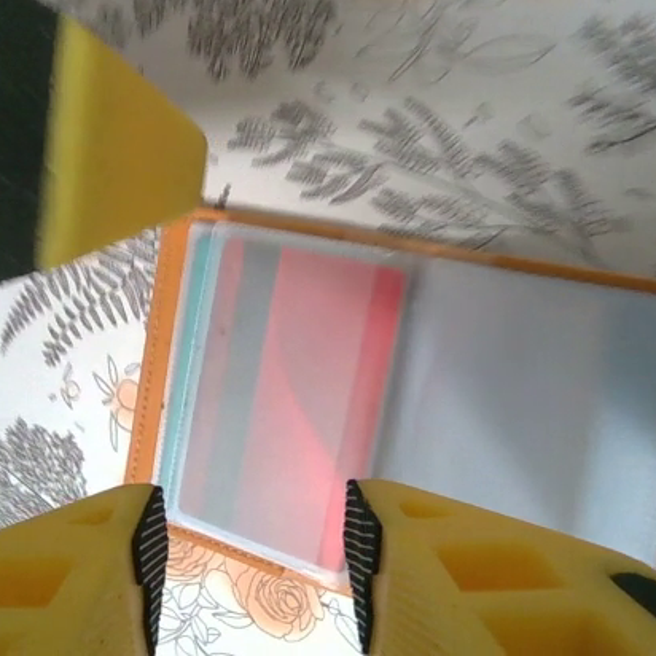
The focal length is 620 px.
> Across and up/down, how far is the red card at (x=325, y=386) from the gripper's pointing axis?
right 2.1 cm; down 2.9 cm
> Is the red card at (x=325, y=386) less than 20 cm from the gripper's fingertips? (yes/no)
yes
